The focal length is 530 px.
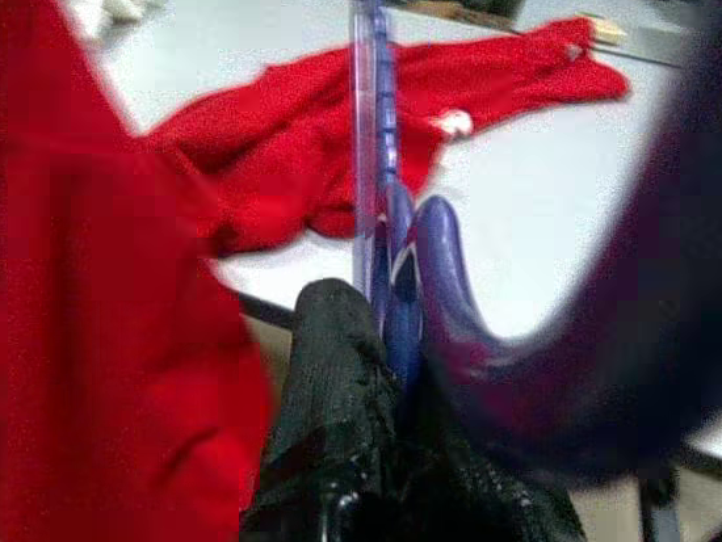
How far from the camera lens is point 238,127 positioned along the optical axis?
1.150ft

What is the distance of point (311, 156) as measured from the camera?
0.349m

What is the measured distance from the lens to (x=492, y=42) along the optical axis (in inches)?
23.42

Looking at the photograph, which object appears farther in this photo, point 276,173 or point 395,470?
point 276,173

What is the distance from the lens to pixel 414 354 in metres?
0.079

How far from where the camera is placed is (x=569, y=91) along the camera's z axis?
1.924ft

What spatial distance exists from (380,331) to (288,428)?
2.9 centimetres

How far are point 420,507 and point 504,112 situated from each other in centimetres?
51.9

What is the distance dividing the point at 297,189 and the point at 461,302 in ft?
0.883

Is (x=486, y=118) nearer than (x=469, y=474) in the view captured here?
No

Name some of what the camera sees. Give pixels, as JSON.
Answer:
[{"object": "purple hanger", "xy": [376, 188]}]

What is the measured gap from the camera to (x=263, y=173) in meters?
0.333

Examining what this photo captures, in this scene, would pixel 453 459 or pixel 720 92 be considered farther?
pixel 453 459

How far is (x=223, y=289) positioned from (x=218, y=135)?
0.121 meters

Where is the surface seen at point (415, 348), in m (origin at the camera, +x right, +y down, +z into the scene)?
(0.008, 0.012, 0.079)

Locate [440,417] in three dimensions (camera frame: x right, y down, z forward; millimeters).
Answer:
(10, 19, 67)

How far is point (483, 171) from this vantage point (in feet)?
1.497

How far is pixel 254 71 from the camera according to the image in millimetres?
563
